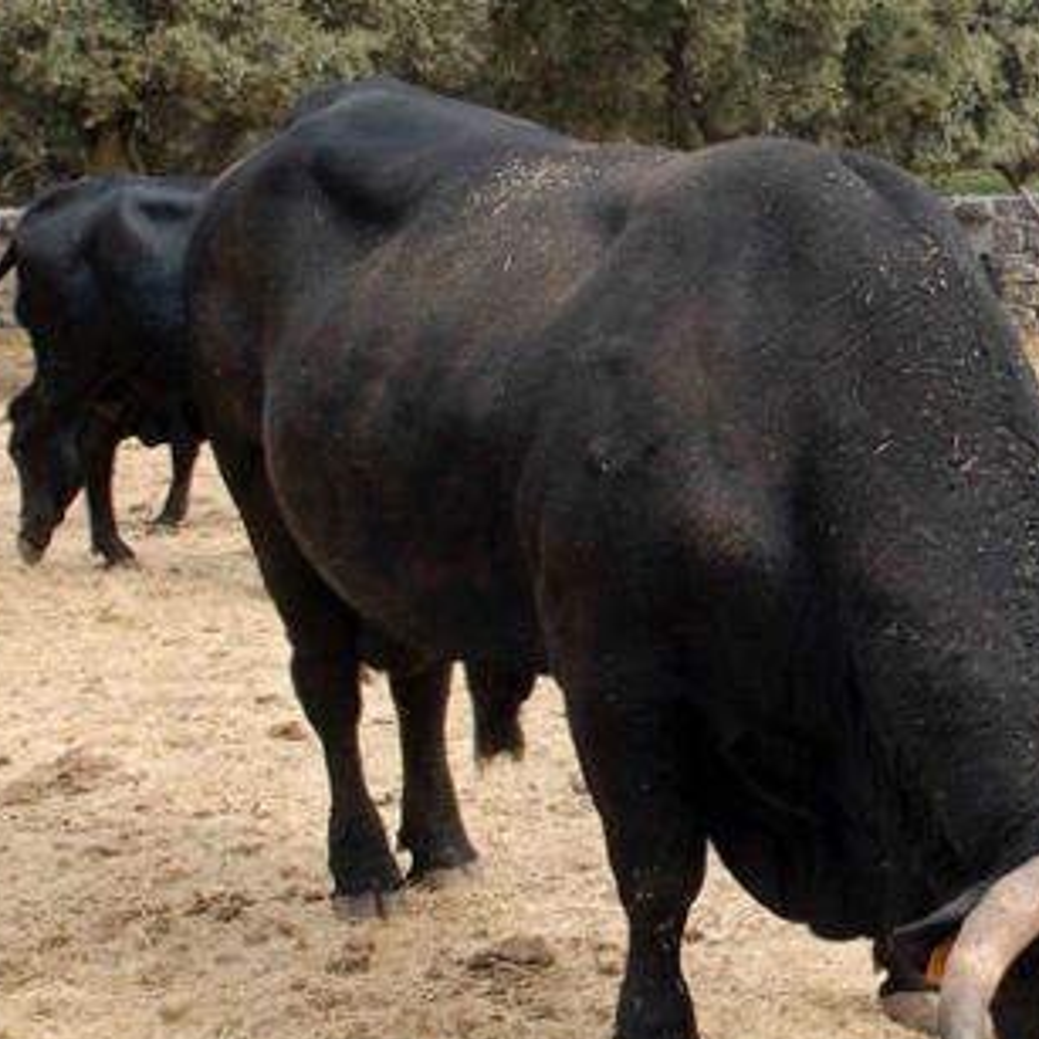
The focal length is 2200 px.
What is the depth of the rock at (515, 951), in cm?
544.1
